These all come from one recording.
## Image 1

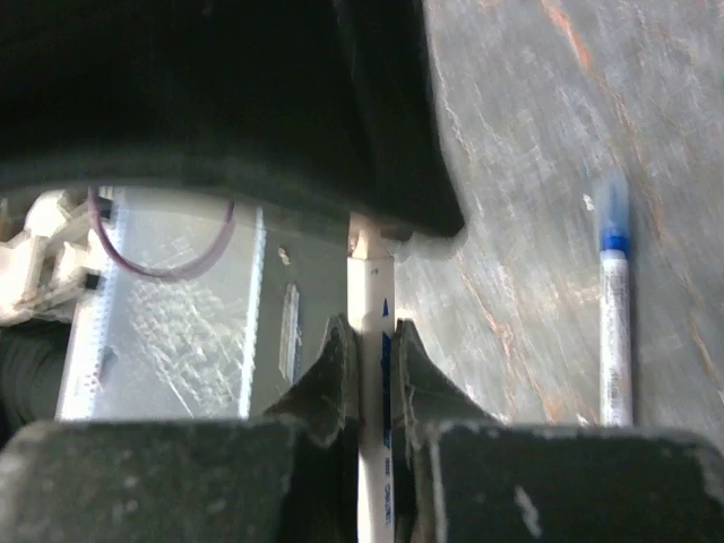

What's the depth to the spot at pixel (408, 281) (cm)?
31.9
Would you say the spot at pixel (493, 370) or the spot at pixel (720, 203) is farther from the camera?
spot at pixel (493, 370)
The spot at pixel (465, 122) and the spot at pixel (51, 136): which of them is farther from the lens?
spot at pixel (465, 122)
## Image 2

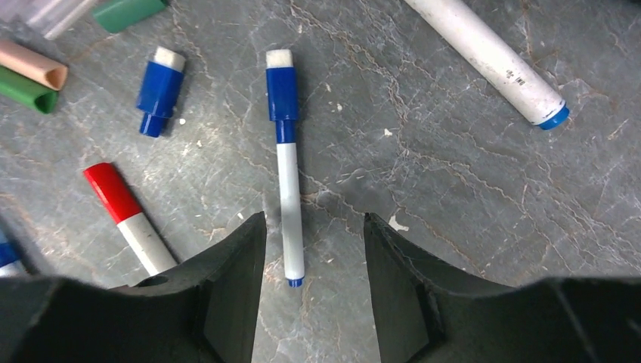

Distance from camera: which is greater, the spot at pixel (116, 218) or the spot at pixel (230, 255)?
spot at pixel (116, 218)
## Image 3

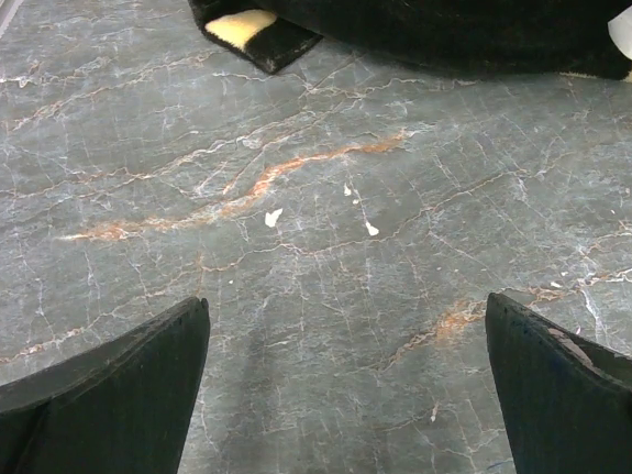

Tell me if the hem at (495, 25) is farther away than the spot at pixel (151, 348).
yes
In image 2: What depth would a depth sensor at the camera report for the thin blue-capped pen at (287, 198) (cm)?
15.5
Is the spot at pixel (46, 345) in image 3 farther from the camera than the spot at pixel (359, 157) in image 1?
yes
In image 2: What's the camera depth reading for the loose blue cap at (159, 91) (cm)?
14.7
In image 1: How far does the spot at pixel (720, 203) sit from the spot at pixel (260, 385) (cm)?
33.1
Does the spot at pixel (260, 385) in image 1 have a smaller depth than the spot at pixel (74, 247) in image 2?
no
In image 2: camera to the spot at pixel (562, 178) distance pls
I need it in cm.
15.9
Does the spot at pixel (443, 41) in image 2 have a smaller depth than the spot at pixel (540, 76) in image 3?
yes
